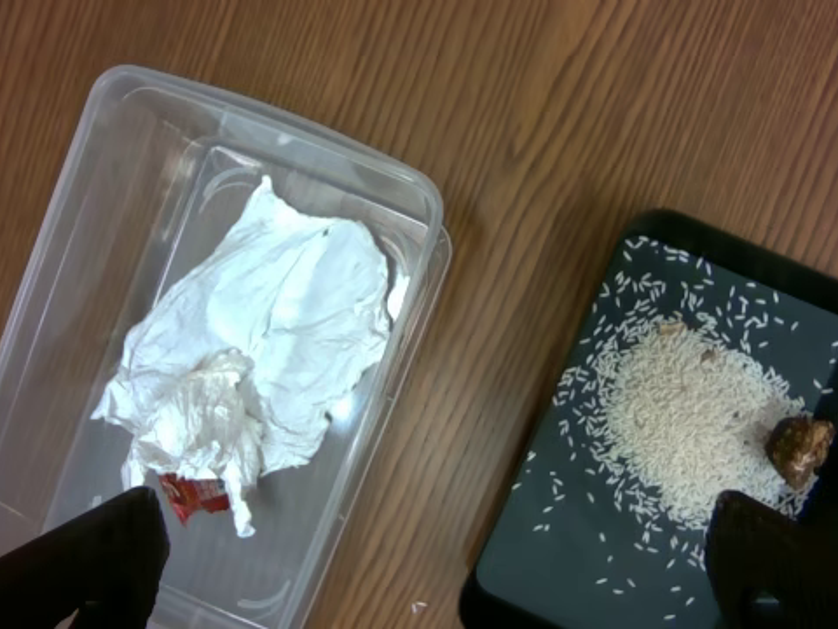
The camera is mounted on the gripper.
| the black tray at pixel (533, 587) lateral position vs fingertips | Right by 63 mm |
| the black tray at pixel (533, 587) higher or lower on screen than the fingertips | Lower |
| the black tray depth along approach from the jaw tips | 186 mm |
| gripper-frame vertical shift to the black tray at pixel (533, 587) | Down by 242 mm |
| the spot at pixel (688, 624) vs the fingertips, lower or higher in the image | Lower |
